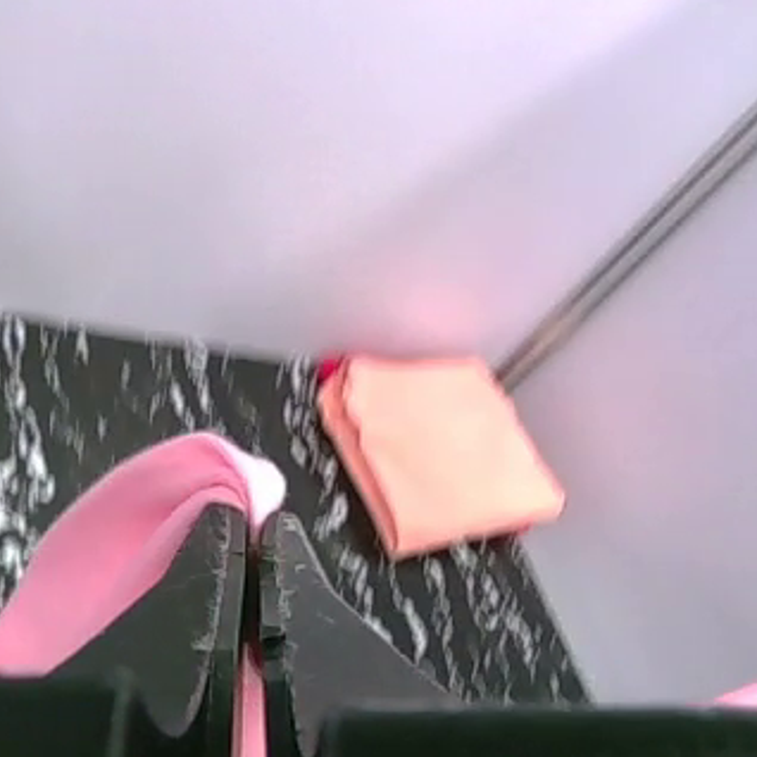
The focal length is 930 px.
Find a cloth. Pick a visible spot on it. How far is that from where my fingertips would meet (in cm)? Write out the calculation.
Where the fingertips would meet: at (258, 527), depth ~ 14.9 cm
Cloth: at (443, 463), depth ~ 102.0 cm
Forward = object depth - fingertip depth = 102.0 - 14.9 = 87.1 cm
Right of the fingertips ~ 19.2 cm
Down from the fingertips ~ 4.3 cm
Distance = sqrt(forward**2 + right**2 + down**2) = sqrt(87.1**2 + 19.2**2 + 4.3**2) = 89.3 cm
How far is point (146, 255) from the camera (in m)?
0.900
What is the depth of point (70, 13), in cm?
67.5
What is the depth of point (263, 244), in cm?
92.4
